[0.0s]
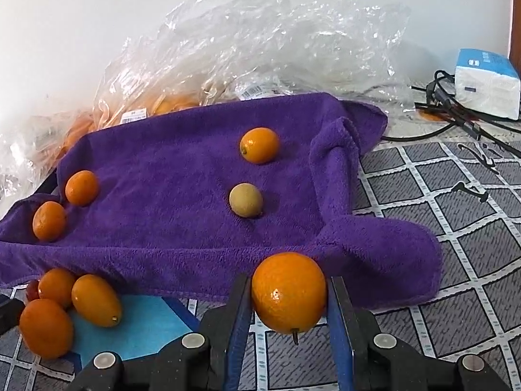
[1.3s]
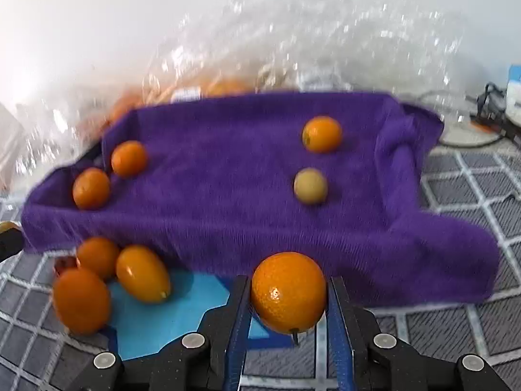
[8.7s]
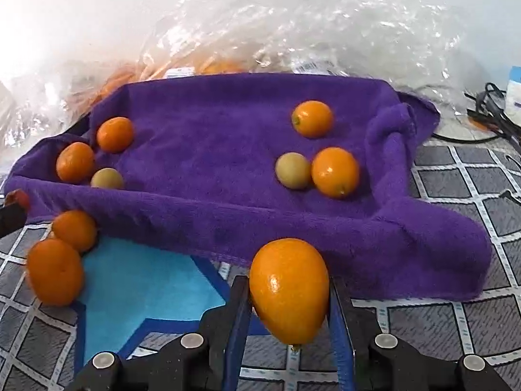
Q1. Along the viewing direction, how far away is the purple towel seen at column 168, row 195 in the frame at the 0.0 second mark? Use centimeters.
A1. About 24.8 cm.

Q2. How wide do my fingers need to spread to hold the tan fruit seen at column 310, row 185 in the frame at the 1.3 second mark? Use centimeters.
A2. My estimate is 2.4 cm.

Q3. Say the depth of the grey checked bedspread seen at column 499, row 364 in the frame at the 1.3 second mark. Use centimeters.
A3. 10.8 cm from the camera.

